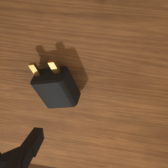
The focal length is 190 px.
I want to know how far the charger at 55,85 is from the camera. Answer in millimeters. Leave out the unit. 192
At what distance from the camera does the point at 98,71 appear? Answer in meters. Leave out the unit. 0.198
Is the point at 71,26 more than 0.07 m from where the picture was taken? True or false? True
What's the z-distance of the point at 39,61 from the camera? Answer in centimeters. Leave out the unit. 20.8
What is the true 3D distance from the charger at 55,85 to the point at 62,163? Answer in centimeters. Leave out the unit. 26.3
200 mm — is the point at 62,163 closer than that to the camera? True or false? False
